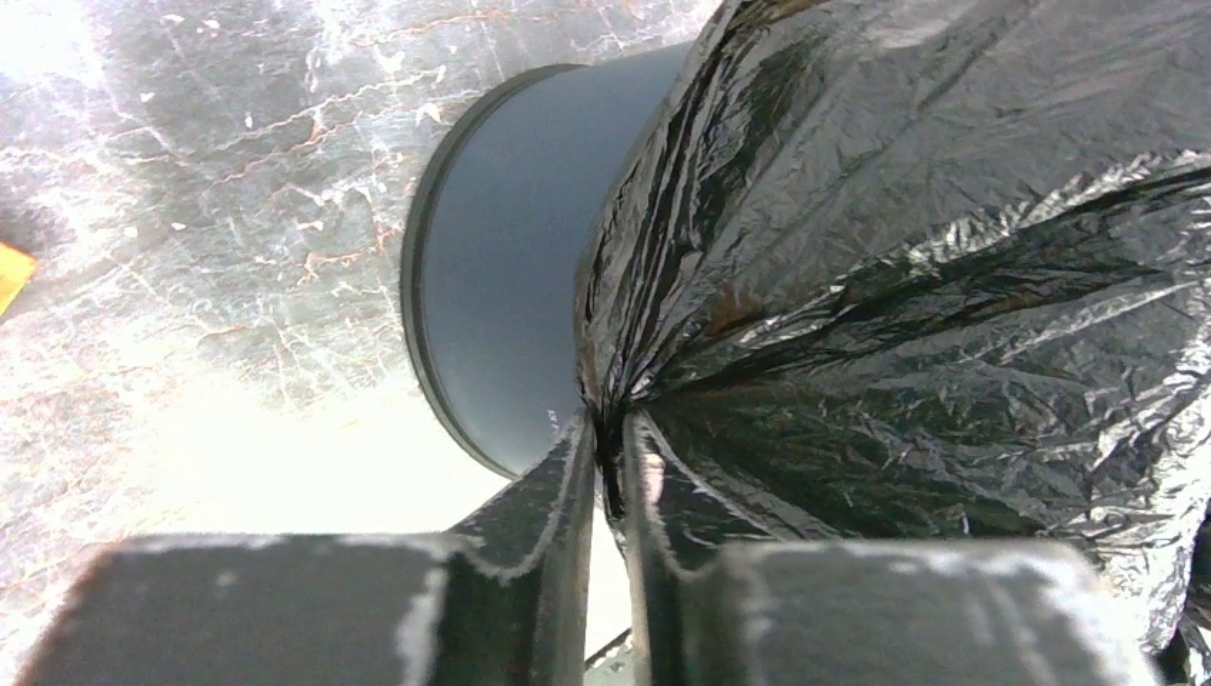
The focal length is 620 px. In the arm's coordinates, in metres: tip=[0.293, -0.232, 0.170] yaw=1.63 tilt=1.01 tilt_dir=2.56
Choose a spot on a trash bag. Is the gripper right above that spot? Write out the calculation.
Trash bag: at (893, 303)
Going straight down, the gripper lands at: (607, 421)
Offset right in the image ≈ 0.011 m
Offset up in the image ≈ 0.031 m
Image right, in the arm's axes = (cos(yaw), sin(yaw)) = (cos(1.63), sin(1.63)) = (-0.059, 0.998)
Image up, in the arm's axes = (-sin(yaw), cos(yaw)) = (-0.998, -0.059)
Move = offset right · image right + offset up · image up = 0.011 · (-0.059, 0.998) + 0.031 · (-0.998, -0.059) = (-0.032, 0.009) m
Target = tip + move = (0.293, -0.232) + (-0.032, 0.009) = (0.261, -0.223) m
Length of the move = √((-0.032)² + 0.009²) = 0.033 m
Lined up (within 0.02 m)? 0.033 ≥ 0.02, so no
